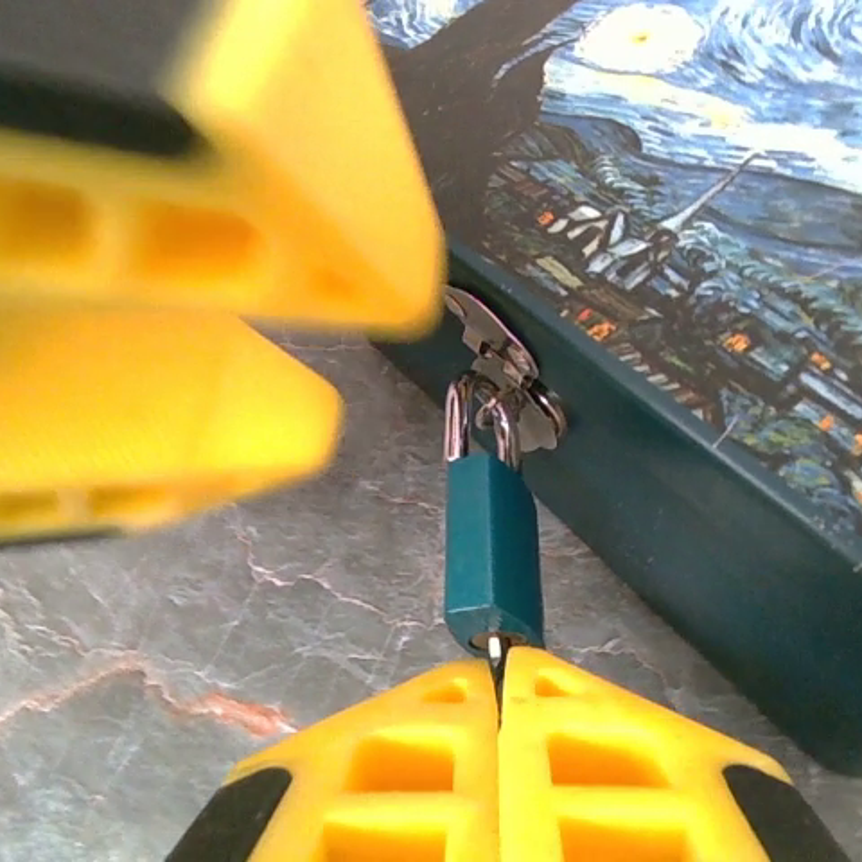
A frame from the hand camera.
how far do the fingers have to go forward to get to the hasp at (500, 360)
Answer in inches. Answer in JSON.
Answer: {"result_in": 1.5}
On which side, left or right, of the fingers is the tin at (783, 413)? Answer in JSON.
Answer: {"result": "right"}
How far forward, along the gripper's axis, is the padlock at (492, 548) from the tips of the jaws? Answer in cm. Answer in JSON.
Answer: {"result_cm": 1.3}
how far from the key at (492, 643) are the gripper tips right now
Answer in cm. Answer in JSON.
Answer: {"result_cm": 0.6}
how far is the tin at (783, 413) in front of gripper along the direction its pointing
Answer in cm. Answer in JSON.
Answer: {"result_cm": 0.7}
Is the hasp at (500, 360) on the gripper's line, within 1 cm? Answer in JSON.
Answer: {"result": false}
